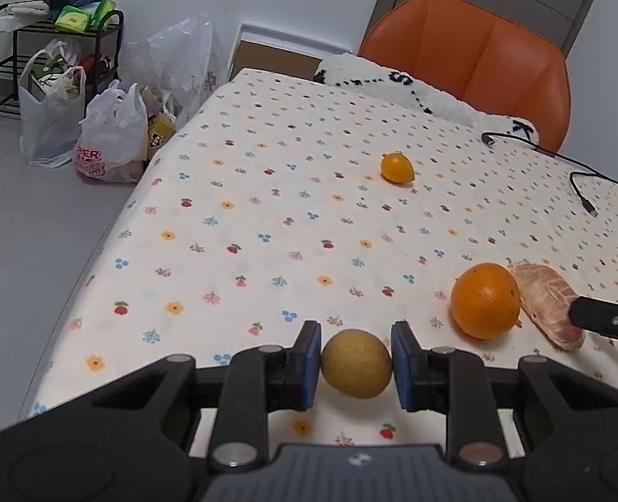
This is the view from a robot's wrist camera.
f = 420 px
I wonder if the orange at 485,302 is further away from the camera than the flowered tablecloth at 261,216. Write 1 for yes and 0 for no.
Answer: 0
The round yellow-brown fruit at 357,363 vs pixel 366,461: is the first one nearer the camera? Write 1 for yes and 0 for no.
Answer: 0
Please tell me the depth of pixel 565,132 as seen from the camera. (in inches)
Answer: 28.6 in
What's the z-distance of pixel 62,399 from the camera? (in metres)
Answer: 0.138 m
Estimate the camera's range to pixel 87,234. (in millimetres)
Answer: 1194 mm
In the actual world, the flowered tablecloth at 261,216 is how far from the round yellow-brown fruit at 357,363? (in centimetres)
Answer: 14.2 cm
